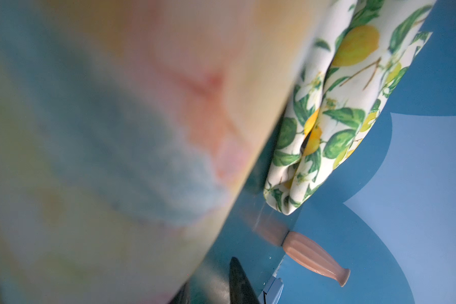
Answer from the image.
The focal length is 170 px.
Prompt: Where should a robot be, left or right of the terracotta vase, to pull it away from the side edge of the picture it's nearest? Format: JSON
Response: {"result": "left"}

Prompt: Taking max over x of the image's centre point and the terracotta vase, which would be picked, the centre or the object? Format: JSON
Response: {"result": "the object"}

